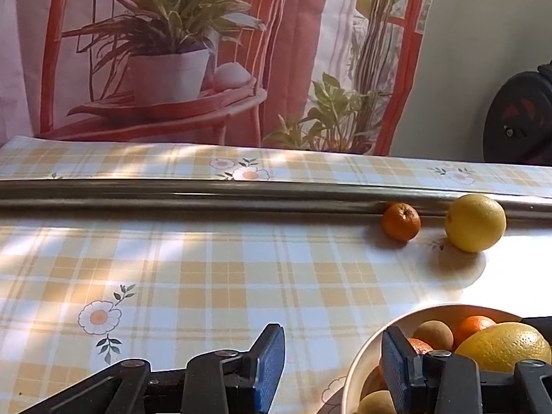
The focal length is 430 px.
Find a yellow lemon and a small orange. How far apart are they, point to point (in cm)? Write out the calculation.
Yellow lemon: at (474, 220), depth ≈ 36.3 cm
Small orange: at (399, 220), depth ≈ 37.4 cm
Gap across the image ≈ 6.7 cm
Depth gap = 37.4 - 36.3 = 1.1 cm
Straight-line distance = √(gap across the image² + depth gap²) = √(6.7² + 1.1²) = 6.8 cm
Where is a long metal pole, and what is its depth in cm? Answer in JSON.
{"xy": [64, 194], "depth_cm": 32.0}
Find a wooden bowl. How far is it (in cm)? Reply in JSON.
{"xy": [364, 379], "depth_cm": 23.8}
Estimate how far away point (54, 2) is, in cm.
39.5
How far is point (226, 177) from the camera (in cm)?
42.5
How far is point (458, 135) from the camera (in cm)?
159.5
